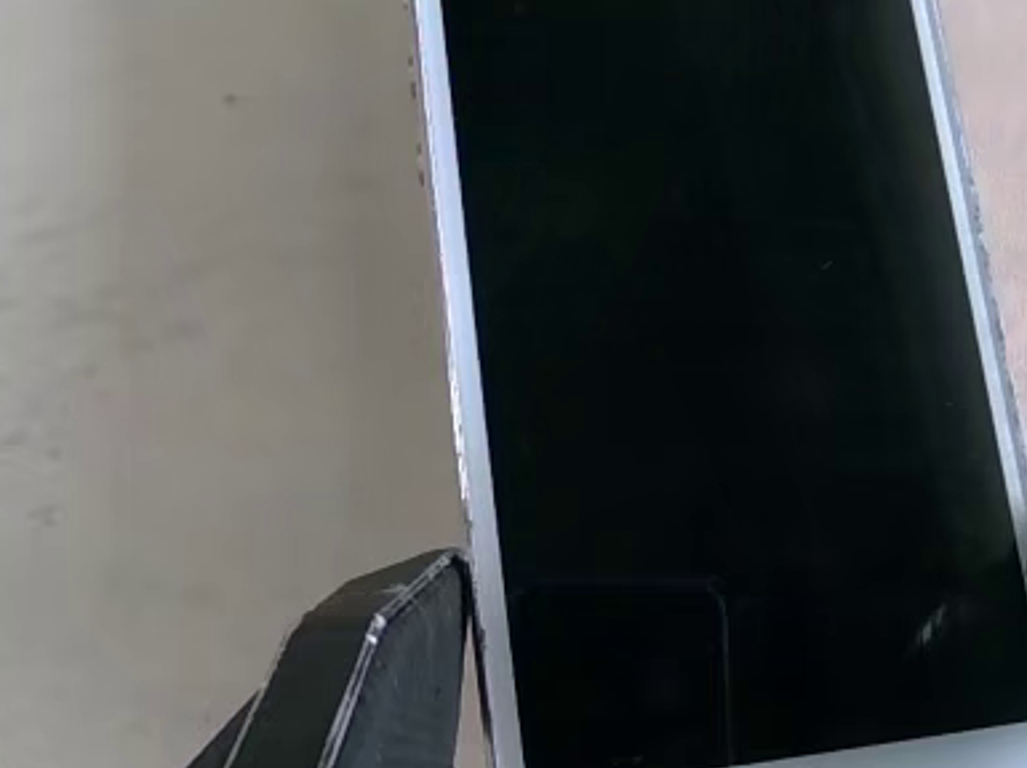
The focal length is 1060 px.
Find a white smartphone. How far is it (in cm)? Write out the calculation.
Pixel: (737, 441)
Opposite edges: (456, 414), (999, 345)
Size in pixels = √((999 − 456)² + (414 − 345)²) = 547 px
Physical size ≈ 5.4 cm
Depth = focal length × physical size / size in pixels = 1060 × 5.4 / 547 = 10.5 cm
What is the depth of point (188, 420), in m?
0.12
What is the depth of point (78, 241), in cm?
12.2
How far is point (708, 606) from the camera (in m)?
0.10
